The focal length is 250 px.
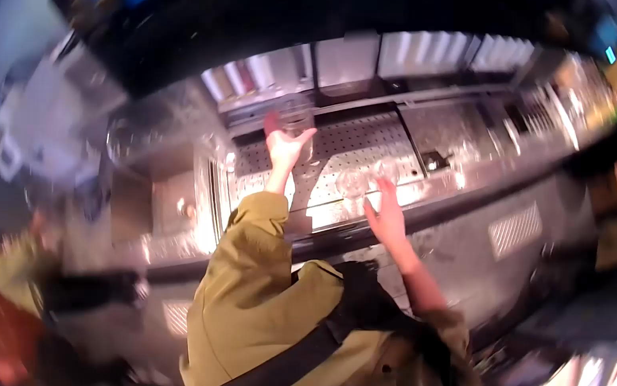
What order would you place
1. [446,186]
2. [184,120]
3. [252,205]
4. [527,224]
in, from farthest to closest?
[527,224] → [184,120] → [446,186] → [252,205]

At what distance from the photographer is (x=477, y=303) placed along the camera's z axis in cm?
113.8

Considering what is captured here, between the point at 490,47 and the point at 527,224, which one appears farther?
the point at 527,224

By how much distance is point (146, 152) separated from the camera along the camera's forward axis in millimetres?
798

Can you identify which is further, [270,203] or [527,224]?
[527,224]

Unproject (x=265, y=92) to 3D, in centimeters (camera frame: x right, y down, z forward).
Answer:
(-11.9, -27.4, 62.5)

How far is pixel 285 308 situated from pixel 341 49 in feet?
2.184

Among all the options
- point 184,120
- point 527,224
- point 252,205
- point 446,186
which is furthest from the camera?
point 527,224

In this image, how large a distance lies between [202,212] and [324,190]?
0.373 metres

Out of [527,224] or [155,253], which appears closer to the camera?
[155,253]

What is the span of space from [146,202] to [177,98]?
58.3cm

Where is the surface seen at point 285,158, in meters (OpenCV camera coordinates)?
(-0.047, -0.071, 0.502)

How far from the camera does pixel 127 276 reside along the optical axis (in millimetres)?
1181

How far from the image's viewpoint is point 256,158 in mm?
722

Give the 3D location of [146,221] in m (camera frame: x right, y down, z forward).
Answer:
(-0.752, 0.137, 0.956)

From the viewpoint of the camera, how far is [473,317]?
1142 mm

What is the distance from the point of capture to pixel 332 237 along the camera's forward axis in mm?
1421

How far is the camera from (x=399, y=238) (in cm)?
46.9

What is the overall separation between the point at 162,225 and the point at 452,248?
158.6 centimetres

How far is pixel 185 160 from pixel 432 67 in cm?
106.5

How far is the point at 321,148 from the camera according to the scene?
71.8cm

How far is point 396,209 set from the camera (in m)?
0.503

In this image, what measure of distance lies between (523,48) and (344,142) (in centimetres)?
78.5
